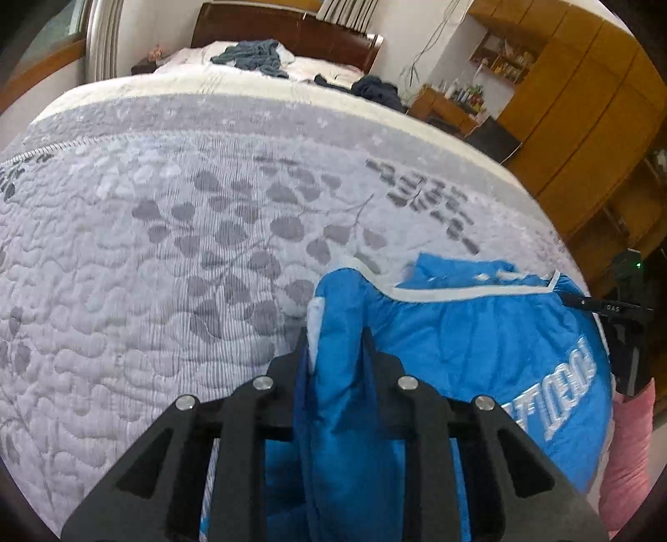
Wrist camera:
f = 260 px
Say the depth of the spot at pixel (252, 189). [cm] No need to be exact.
Looks like 20 centimeters.
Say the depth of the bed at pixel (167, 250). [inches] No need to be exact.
About 6 inches.
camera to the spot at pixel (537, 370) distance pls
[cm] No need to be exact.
Around 17 centimeters.
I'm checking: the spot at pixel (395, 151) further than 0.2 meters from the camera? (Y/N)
Y
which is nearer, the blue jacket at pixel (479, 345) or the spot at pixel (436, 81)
Closer: the blue jacket at pixel (479, 345)
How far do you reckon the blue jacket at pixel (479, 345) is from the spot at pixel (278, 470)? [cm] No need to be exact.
I'd say 15 centimeters.
